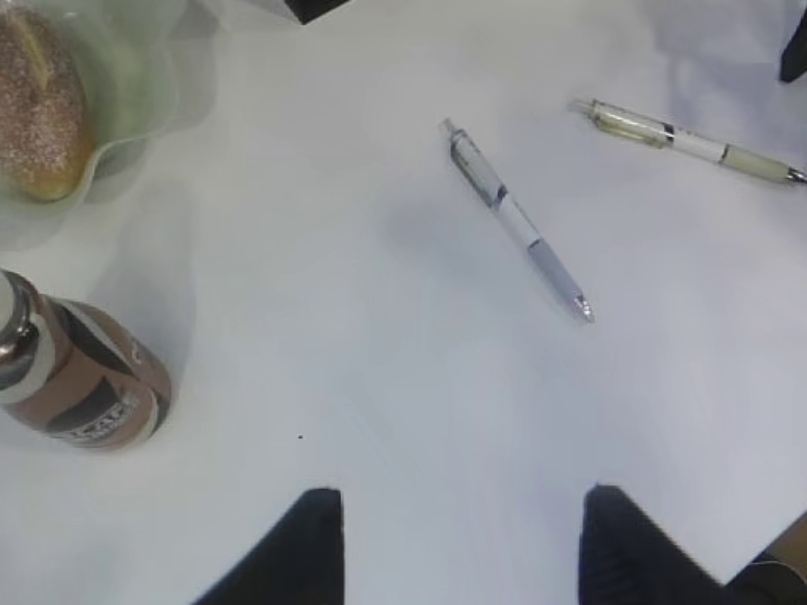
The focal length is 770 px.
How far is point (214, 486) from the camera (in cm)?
39.5
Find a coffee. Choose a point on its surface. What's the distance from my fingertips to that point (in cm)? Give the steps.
Where the fingertips would meet: pixel (462, 542), depth ~ 12.0 cm
Coffee: pixel (71, 390), depth ~ 31.1 cm
Forward = object depth - fingertip depth = 31.1 - 12.0 = 19.1 cm
Right of the fingertips ~ -15.2 cm
Down from the fingertips ~ -1.1 cm
Distance = sqrt(forward**2 + right**2 + down**2) = sqrt(19.1**2 + (-15.2)**2 + (-1.1)**2) = 24.4 cm
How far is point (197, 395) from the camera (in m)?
0.41
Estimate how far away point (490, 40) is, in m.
0.49
